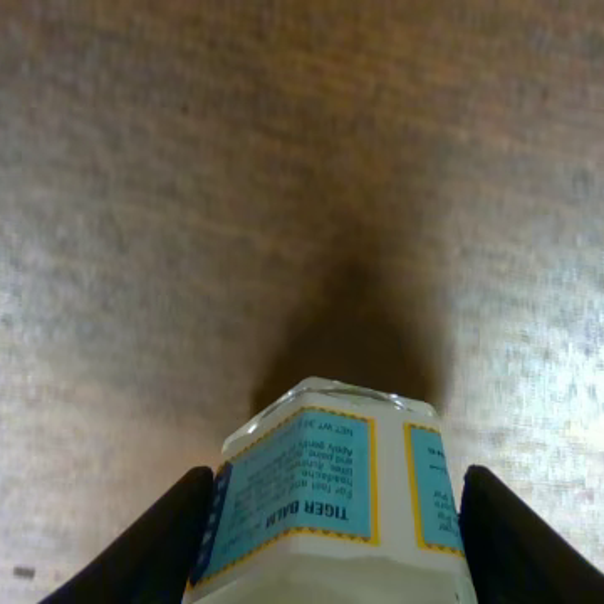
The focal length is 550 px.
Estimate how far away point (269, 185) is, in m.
0.074
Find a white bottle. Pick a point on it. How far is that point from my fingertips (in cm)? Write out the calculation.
Where the fingertips would meet: pixel (342, 496), depth ≈ 9.5 cm
White bottle: pixel (331, 527), depth ≈ 6.6 cm
Ahead = object depth − fingertip depth = 6.6 − 9.5 = -2.9 cm
Right of the fingertips ≈ -0.1 cm
Down from the fingertips ≈ -0.6 cm
Distance = √(ahead² + right² + down²) = √((-2.9)² + (-0.1)² + (-0.6)²) = 3.0 cm
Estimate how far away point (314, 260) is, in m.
0.081
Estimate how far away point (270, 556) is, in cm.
6.5
